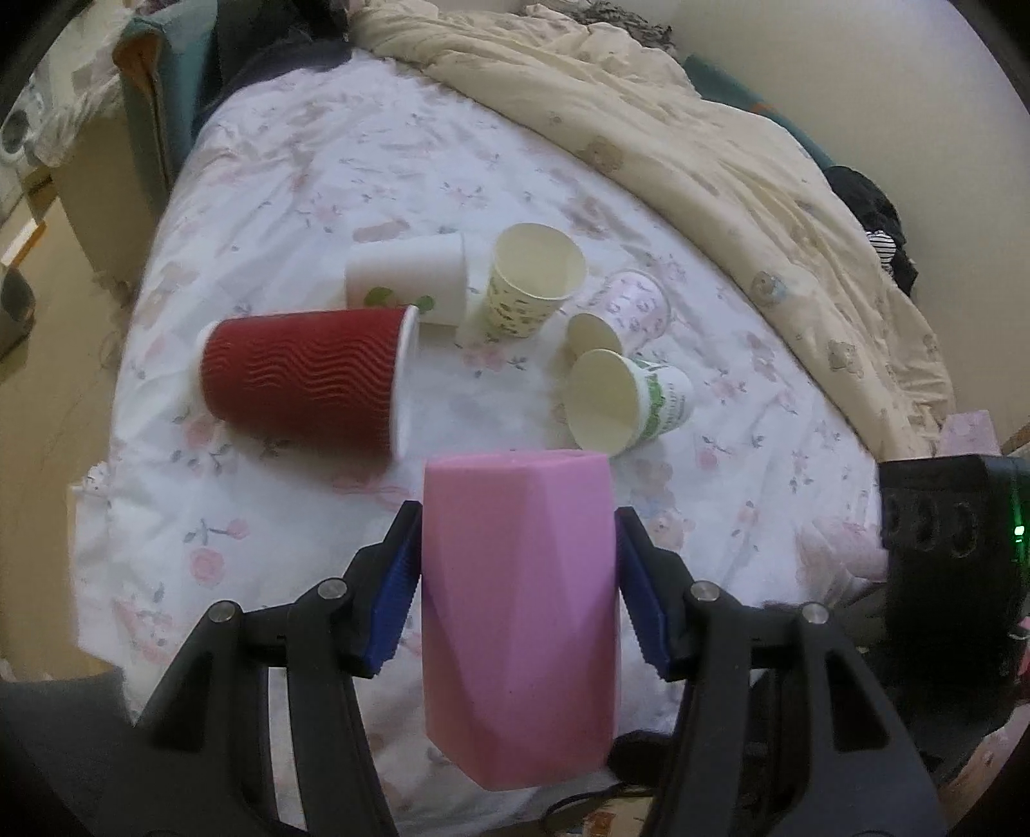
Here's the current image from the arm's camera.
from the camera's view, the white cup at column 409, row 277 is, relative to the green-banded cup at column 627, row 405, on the left.
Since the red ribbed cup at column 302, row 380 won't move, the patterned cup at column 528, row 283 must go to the left in the image to meet it.
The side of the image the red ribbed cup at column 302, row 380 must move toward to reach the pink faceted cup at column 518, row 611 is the right.
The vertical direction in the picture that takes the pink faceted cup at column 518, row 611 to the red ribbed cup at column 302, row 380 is up.
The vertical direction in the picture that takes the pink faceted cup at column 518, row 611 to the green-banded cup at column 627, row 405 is up.
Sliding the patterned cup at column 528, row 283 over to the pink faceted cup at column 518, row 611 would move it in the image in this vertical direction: down.
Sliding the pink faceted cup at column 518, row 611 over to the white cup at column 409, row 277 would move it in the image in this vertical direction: up.
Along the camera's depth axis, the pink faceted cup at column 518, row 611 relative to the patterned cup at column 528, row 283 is closer.
